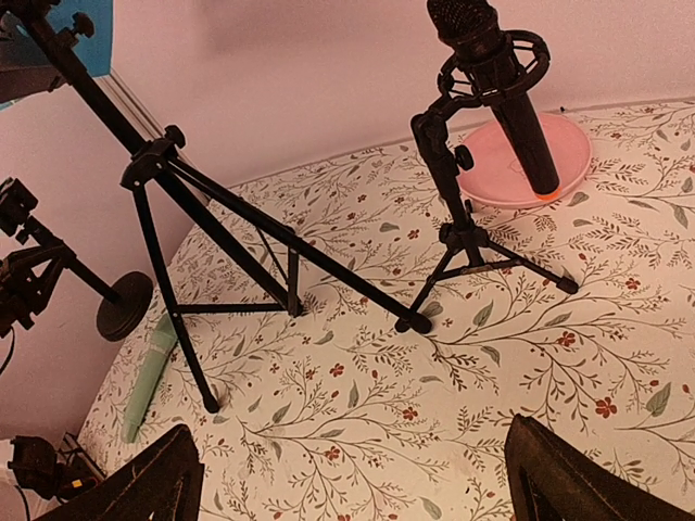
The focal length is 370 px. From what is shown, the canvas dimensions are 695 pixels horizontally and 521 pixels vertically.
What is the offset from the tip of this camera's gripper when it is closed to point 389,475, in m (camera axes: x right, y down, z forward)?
(0.035, 0.145, 0.201)

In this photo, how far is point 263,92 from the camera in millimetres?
674

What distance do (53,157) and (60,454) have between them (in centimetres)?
65.0

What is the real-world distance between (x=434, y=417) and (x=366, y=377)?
90 mm

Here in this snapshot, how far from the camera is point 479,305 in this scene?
0.365 meters

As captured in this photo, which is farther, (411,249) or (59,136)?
(59,136)

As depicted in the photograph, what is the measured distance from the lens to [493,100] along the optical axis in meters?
0.240

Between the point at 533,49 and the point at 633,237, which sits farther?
the point at 633,237

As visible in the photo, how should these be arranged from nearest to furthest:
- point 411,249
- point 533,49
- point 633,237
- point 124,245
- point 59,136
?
point 533,49, point 633,237, point 411,249, point 59,136, point 124,245

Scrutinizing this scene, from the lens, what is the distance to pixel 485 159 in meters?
0.490

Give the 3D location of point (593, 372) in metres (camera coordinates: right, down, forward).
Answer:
(0.211, 0.099, 0.262)

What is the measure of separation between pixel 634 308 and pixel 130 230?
963mm

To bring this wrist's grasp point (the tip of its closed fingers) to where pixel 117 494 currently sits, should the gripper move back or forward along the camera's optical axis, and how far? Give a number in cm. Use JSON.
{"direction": "back", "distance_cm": 3.7}

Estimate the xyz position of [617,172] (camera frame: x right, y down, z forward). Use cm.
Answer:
(33.5, -10.8, 37.0)

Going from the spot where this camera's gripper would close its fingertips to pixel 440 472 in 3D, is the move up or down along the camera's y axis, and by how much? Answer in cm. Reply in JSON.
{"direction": "down", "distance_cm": 13.2}

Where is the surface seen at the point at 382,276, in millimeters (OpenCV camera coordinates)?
(42, 22, 459)

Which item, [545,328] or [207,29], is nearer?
[545,328]

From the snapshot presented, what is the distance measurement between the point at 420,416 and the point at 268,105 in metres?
0.636

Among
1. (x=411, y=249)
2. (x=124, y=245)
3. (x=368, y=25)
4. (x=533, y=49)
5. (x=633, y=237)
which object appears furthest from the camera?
(x=124, y=245)

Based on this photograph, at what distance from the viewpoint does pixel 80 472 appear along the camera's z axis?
0.446 meters

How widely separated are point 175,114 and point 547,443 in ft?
3.076

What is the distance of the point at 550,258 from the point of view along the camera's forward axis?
0.355 m

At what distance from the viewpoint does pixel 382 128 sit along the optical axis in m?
0.665

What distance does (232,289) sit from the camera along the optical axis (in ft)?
1.980

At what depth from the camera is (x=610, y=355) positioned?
26.1cm

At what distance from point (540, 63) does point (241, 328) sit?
0.495 metres

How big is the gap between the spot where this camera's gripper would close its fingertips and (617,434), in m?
0.263
